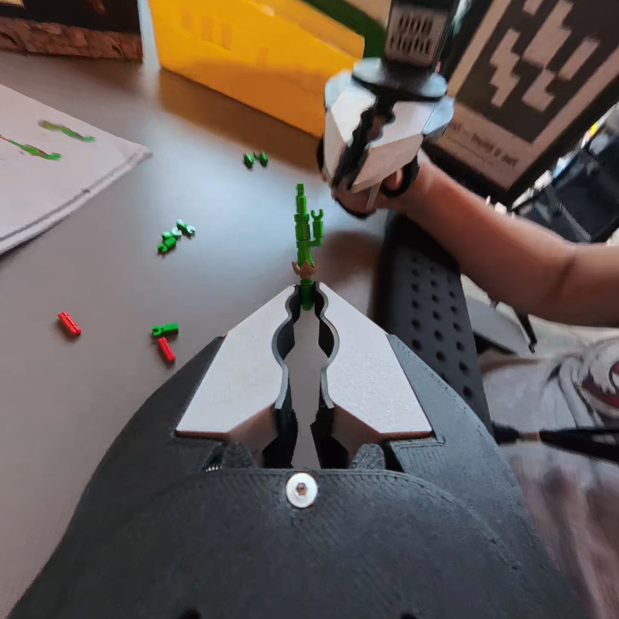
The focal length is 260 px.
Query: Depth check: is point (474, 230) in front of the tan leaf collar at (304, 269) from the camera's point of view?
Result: No
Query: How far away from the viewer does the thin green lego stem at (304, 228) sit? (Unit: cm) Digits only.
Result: 13.5
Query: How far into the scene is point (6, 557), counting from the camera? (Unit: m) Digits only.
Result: 0.097
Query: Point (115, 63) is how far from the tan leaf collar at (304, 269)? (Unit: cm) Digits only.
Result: 40.4
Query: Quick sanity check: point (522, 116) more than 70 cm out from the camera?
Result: No
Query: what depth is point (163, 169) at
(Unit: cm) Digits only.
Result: 24.4
